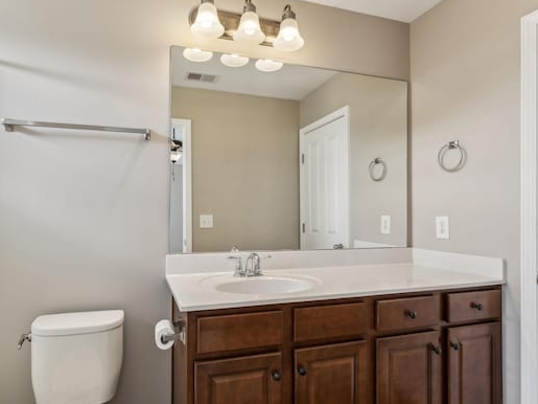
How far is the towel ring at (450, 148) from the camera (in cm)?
183.1
